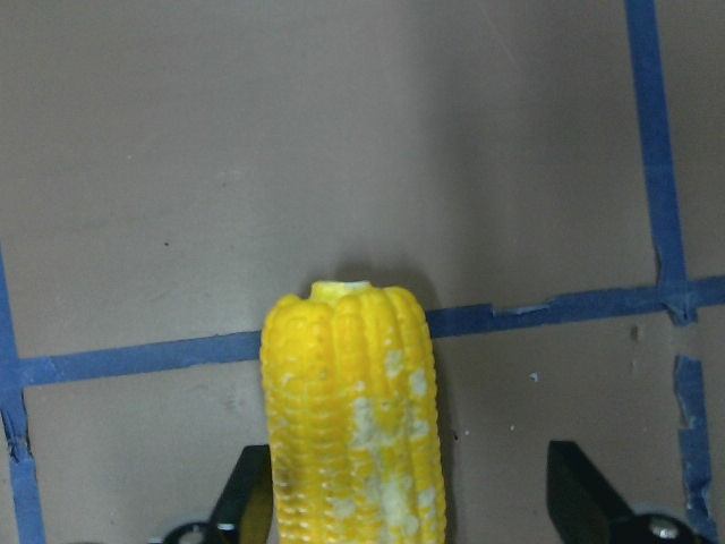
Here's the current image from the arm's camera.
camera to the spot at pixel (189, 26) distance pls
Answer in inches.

about 7.2 in

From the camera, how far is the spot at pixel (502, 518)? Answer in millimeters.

about 184 mm

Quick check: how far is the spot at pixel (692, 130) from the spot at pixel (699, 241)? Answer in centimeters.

about 3.8 cm

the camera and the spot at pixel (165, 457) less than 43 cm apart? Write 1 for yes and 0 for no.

1

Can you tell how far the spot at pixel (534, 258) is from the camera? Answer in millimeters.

about 180 mm

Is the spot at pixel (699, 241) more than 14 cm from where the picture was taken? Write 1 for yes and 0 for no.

1

